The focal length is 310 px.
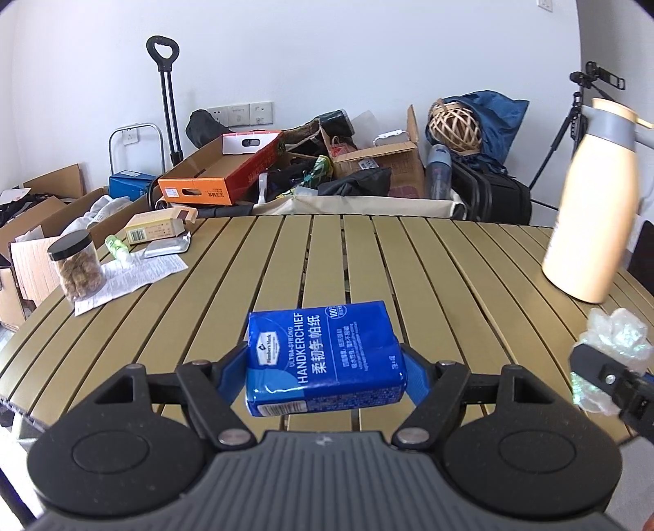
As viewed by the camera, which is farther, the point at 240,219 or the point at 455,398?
the point at 240,219

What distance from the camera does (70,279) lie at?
1.182 feet

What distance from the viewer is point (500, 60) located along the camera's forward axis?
2.780ft

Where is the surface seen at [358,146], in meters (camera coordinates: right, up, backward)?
(0.115, 0.431, -0.973)

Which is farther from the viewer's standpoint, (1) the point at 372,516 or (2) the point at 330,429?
(2) the point at 330,429

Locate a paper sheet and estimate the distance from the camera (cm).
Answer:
(131,277), 43.2 cm

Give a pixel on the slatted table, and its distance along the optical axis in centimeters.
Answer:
(428, 262), 46.5 centimeters

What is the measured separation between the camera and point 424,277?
0.427m

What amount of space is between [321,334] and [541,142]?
55.22 inches

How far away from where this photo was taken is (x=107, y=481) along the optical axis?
0.120 feet

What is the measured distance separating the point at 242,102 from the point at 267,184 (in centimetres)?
50.5

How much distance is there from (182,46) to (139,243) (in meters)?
0.905

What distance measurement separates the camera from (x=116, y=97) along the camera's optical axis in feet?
3.021

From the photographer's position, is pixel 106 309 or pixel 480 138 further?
pixel 480 138

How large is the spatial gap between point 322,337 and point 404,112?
1.113 meters

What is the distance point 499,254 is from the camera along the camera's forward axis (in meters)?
0.488

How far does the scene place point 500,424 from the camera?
0.188ft

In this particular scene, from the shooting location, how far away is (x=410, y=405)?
247 mm

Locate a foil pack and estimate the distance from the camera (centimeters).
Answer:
(166,247), 50.5 centimeters

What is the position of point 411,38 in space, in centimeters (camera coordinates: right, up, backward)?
(32.2, 87.1, -84.8)

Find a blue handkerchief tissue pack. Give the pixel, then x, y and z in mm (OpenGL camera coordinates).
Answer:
[325,358], at (0, -37, -130)

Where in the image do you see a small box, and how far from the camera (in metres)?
[157, 226], 0.537 metres
